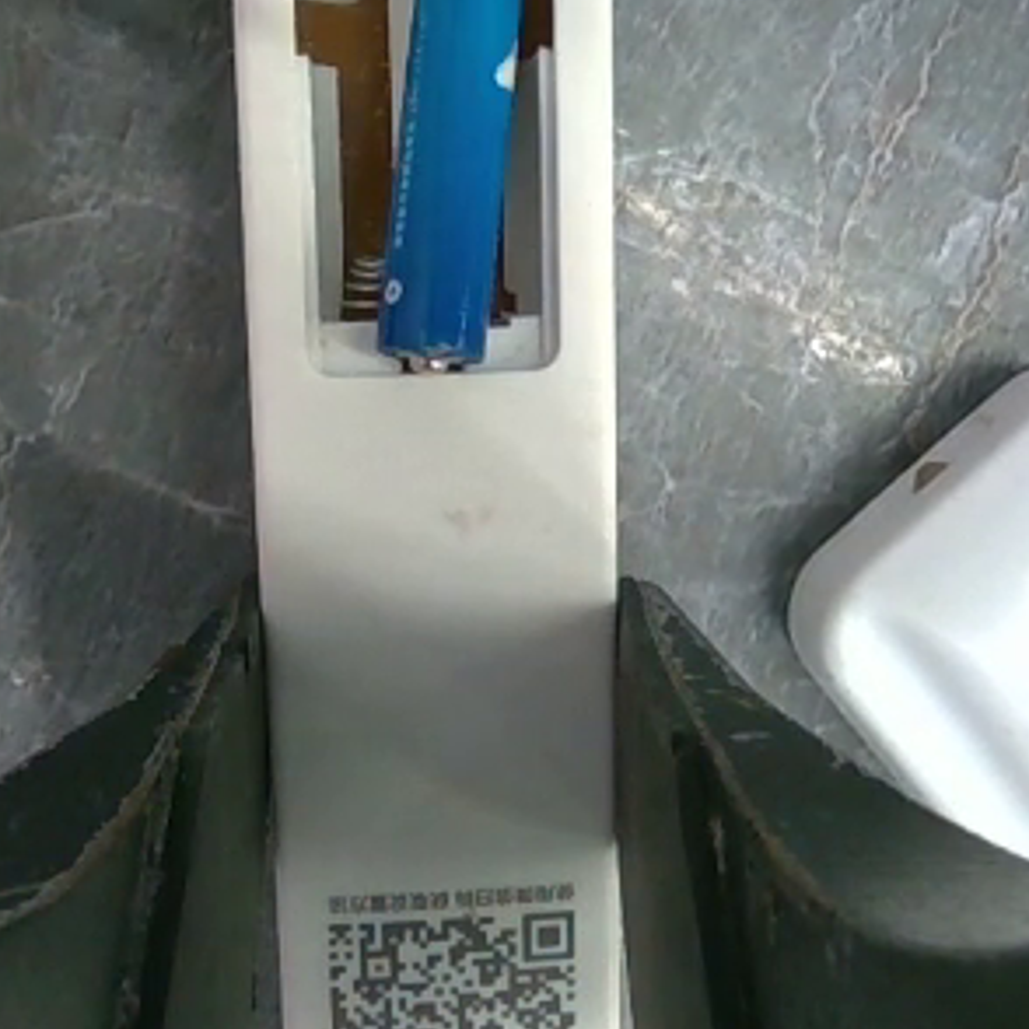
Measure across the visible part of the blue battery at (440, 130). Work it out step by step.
Actual size: about 1.0 cm
Edge pixels: (402, 127), (510, 138)
Apparent size = sqrt((510 - 402)^2 + (138 - 127)^2) = 109 px
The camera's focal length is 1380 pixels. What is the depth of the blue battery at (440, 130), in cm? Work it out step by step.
Depth = focal length * actual size / apparent size = 1380 * 1.0 / 109 = 12.7 cm
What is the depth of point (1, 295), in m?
0.143
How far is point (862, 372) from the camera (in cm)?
16.1
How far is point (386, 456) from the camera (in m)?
0.130
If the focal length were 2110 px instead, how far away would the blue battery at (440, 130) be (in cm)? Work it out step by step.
Depth = focal length * actual size / apparent size = 2110 * 1.0 / 109 = 19.4 cm
